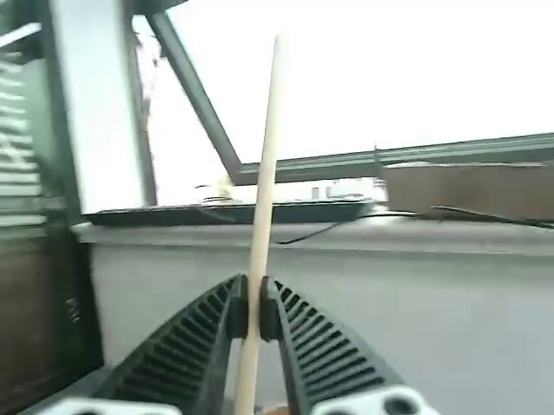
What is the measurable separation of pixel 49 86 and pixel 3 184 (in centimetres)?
17.8

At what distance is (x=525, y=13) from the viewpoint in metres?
0.564

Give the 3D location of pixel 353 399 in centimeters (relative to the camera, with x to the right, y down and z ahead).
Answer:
(1.3, 3.7, 7.5)

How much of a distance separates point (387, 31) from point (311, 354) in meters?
0.676

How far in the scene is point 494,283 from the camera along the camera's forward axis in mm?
386

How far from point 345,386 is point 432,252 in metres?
0.355

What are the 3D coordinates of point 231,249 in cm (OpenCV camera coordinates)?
(-7.8, 5.8, 55.1)

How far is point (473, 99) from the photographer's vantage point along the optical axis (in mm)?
623

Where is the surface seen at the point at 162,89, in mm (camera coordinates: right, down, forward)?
(-257, -247, 811)

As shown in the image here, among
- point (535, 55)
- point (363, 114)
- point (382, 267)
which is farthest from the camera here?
point (363, 114)

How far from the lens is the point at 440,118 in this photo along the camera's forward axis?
0.653 m

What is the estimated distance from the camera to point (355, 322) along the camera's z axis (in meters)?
0.469

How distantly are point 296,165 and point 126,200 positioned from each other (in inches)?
13.26

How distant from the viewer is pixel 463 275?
39.8 cm

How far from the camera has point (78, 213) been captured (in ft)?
2.202

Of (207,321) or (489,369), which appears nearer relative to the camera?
(207,321)

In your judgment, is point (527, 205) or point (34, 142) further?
point (34, 142)

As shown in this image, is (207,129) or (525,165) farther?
(207,129)

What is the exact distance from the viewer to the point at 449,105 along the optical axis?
641 mm

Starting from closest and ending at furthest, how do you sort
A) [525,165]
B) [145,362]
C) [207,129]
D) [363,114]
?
1. [145,362]
2. [525,165]
3. [363,114]
4. [207,129]

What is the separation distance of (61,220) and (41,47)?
11.23 inches

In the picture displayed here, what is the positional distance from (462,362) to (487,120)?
1.278 feet

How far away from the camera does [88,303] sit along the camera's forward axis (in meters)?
0.694
